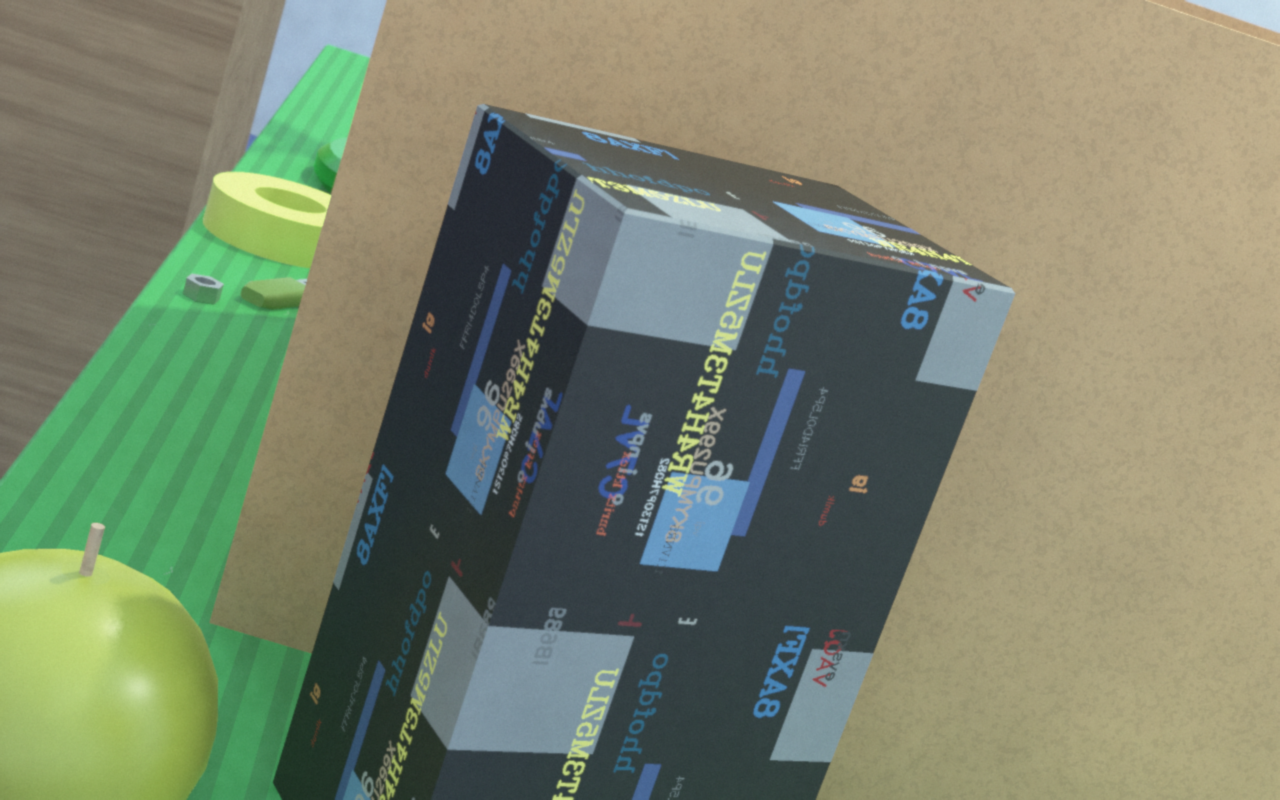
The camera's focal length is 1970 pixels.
The plug @ 274,293 is how far from the camera, in millimeters? Roughly is fine. Just the number. 764
Is the gap between the camera and the nut @ 203,289 smaller than 370 millimeters? Yes or no? No
Where along the depth axis is the point at 1133,386, counting from the camera, in millimeters? Roughly is fine. Just the number. 484
How far is the nut @ 203,289 located from the box @ 637,481, in millimeters? Roughly is fine. Just the number. 416
Compute the depth of the box @ 637,481 in camera coordinates. Use millimeters. Roughly is fine. Just the number. 367
Next: the point at 134,381 or the point at 671,170, which is closer to the camera? point at 671,170
Depth-wise, the point at 975,733 or the point at 343,563: which comes first? point at 343,563
